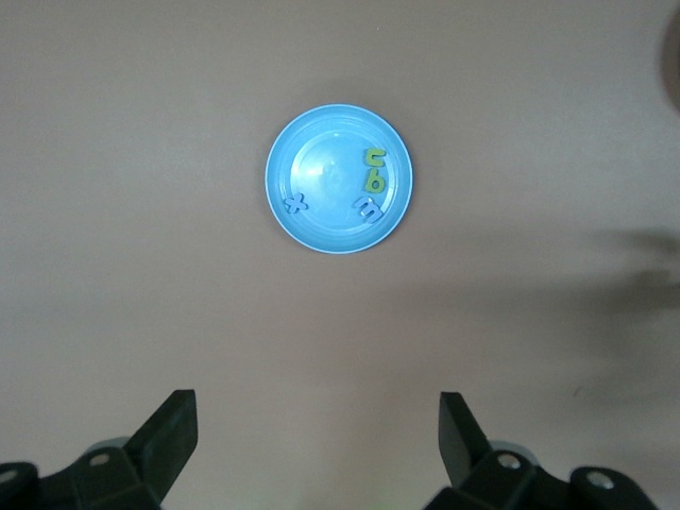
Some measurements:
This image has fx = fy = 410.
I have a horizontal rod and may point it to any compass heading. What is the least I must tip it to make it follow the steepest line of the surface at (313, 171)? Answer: 2 degrees.
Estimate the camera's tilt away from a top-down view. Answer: 10 degrees.
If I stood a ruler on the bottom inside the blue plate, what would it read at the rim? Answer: 1.9 centimeters.
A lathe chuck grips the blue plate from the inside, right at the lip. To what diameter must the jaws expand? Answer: 18.9 centimeters.
